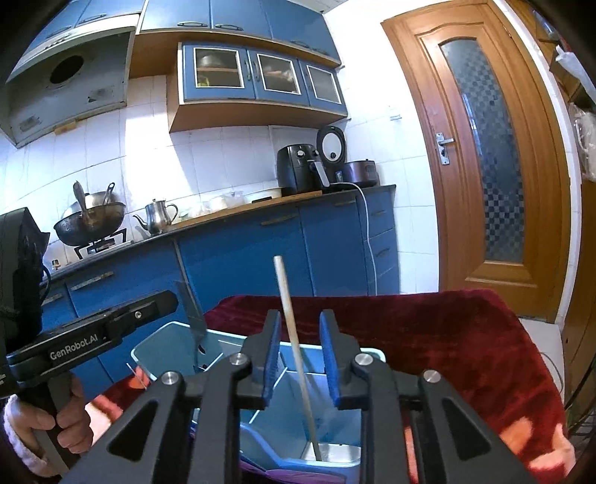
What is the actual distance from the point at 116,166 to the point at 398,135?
1.564 meters

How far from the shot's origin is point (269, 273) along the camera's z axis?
806 mm

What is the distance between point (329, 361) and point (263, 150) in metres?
1.415

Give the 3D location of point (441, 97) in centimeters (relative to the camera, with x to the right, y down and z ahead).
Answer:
(77.0, -87.0, 82.0)

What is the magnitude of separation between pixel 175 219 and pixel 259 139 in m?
0.718

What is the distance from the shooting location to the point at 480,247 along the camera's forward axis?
958 millimetres

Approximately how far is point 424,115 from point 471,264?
881 mm

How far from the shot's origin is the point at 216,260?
2.223 ft

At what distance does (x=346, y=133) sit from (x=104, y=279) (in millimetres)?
1585

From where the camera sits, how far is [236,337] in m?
0.157

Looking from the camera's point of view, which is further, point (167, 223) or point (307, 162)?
point (307, 162)

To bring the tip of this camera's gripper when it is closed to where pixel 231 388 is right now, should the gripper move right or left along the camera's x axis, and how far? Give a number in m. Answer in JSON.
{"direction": "left", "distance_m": 0.023}

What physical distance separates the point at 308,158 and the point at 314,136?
0.577 metres

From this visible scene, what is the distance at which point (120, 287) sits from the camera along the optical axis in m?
0.491

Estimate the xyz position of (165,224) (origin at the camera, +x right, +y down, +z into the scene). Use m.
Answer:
(-0.602, -0.154, 0.898)

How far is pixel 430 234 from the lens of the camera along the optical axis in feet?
3.972

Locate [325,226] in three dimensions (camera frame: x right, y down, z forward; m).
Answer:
(0.114, -0.138, 0.965)

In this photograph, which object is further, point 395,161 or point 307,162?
point 395,161

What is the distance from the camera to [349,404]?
0.068m

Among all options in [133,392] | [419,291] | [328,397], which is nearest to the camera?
[328,397]

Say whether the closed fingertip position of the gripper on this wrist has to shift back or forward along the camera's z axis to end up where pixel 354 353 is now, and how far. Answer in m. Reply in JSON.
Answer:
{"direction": "back", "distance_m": 0.042}

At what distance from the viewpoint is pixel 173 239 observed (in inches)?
23.13

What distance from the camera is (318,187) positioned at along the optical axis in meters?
1.137

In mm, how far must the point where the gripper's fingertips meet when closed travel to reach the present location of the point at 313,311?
272

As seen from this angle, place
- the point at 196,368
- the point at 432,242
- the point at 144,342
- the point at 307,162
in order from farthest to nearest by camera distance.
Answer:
the point at 432,242 → the point at 307,162 → the point at 196,368 → the point at 144,342

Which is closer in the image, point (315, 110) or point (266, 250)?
point (266, 250)

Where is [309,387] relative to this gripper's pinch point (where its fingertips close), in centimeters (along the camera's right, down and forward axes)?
(0.6, 5.2, 1.0)
